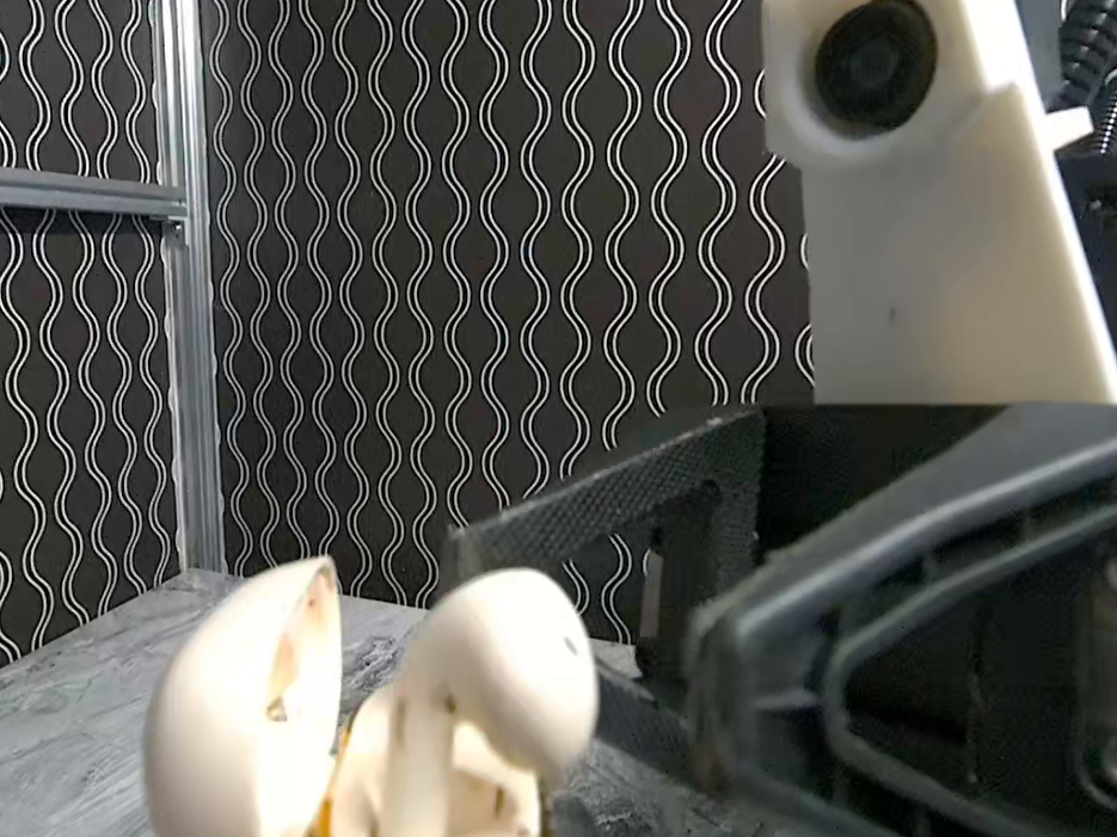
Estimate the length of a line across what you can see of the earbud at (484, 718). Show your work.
Real size ≈ 1.8 cm
Opposite edges: (393, 707), (593, 732)
Size in the image = √((593 − 393)² + (732 − 707)²) = 202 px
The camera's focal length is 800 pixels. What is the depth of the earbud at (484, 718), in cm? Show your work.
Depth = focal length × real size / size in the image = 800 × 1.8 / 202 = 7.1 cm
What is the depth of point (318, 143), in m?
0.852
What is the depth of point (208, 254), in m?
0.929
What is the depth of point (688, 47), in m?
0.682
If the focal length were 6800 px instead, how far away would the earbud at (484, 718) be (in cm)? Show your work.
Depth = focal length × real size / size in the image = 6800 × 1.8 / 202 = 60.6 cm
